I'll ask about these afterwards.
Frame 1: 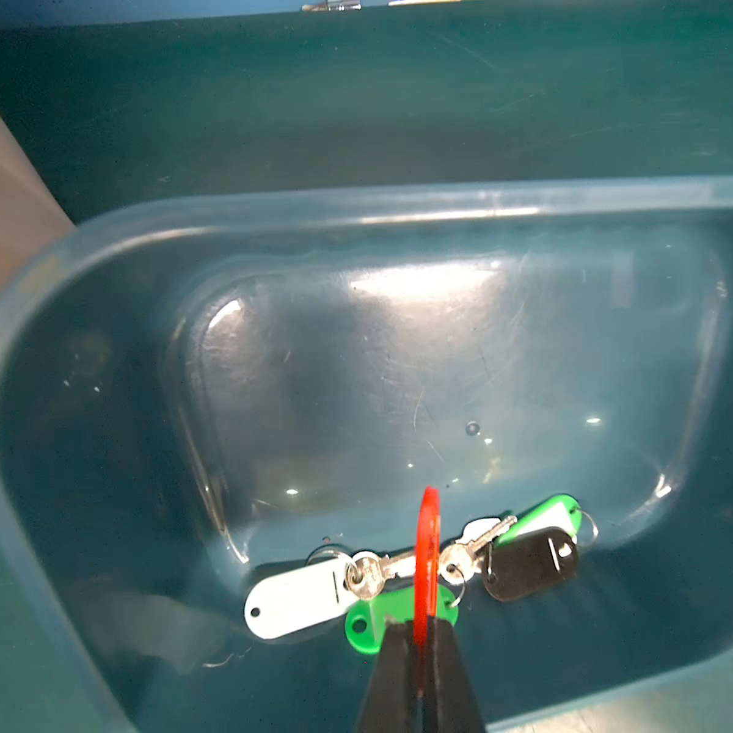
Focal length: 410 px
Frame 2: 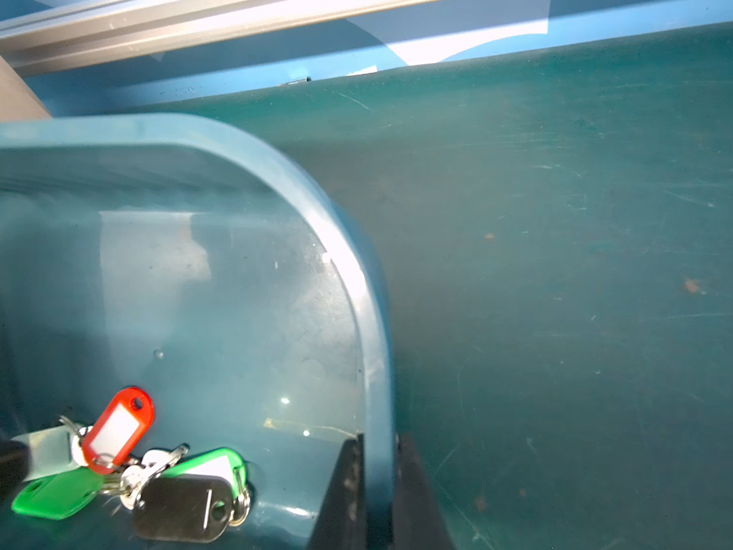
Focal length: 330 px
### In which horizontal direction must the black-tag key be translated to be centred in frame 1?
Left.

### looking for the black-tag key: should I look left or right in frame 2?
Left.

